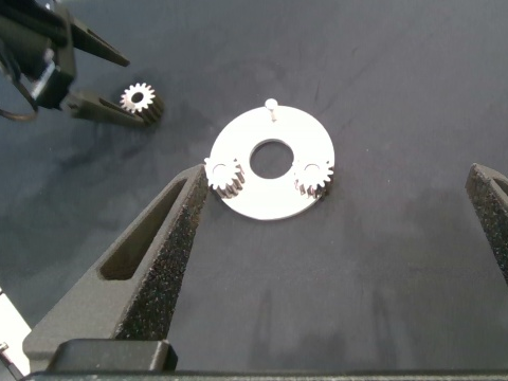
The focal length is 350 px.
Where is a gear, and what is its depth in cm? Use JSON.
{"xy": [139, 102], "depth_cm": 38.7}
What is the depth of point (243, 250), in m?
0.35
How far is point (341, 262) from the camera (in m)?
0.34
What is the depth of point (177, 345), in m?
0.32
